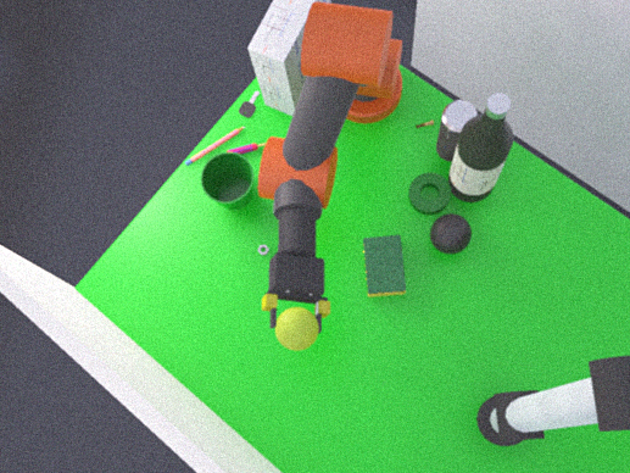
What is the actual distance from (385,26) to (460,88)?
122.2cm

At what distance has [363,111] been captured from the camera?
1361 mm

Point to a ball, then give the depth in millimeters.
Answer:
(450, 233), 1259 millimeters

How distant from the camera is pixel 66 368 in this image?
2.08 metres

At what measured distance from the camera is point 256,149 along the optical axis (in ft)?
4.55

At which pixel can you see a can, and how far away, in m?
[452,127], 1.235 m

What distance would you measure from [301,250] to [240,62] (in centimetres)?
131.6

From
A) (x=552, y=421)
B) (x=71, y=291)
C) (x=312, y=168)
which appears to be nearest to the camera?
(x=552, y=421)

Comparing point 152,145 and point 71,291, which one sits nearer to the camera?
point 71,291

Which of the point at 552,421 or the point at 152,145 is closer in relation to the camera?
the point at 552,421

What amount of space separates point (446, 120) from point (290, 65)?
0.849 feet

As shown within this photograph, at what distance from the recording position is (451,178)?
1.31m

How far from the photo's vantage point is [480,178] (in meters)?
1.23

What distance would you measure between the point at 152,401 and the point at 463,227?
610 mm

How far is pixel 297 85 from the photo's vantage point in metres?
1.33

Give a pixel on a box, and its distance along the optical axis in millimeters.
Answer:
(285, 39), 1221 millimeters

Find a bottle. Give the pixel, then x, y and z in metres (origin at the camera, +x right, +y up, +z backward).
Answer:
[481,151], at (0.238, 0.120, -1.146)

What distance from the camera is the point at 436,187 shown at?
52.65 inches

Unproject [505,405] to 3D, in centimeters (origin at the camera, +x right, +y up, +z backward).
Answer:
(26.1, -23.3, -108.2)

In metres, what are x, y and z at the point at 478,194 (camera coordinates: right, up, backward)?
(0.264, 0.067, -1.298)

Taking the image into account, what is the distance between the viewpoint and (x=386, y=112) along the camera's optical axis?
4.503 ft
